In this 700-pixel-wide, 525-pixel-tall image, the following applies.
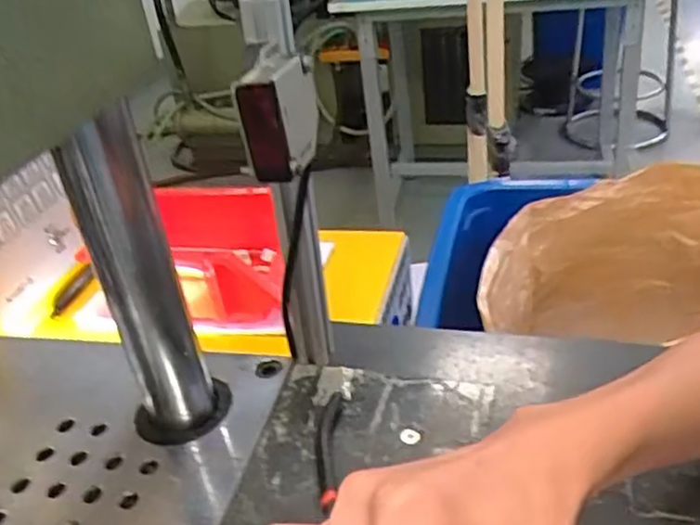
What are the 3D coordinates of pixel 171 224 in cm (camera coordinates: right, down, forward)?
(-17.9, -3.9, 71.8)

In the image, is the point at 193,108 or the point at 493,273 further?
the point at 193,108

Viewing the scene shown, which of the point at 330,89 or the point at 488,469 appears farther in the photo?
the point at 330,89

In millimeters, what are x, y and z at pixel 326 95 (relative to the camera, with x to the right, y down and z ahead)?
(-88, -623, 2662)

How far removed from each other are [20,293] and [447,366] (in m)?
0.411

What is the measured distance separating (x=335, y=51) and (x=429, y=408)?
2.467 m

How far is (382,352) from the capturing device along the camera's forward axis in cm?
49.8

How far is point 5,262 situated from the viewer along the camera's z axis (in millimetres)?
644

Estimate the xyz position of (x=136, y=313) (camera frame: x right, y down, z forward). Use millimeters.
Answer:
(-124, 30, 416)

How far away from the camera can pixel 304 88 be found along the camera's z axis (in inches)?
13.98

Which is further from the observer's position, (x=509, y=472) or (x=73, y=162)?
(x=73, y=162)

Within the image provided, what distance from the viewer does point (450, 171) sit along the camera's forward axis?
272.1 centimetres

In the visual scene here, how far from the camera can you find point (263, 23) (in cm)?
36.3

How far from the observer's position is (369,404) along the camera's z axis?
460mm

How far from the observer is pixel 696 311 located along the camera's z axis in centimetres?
105.9

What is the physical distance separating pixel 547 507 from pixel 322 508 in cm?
16.3

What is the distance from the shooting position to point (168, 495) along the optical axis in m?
0.421

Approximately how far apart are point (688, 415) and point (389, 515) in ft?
0.527

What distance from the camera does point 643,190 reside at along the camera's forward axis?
0.957 metres

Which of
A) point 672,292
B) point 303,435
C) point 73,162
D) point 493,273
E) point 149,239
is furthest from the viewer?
point 672,292

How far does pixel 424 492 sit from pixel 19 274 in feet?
1.763

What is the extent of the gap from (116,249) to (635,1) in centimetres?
187.2

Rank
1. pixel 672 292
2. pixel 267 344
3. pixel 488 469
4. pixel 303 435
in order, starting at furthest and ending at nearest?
pixel 672 292
pixel 267 344
pixel 303 435
pixel 488 469
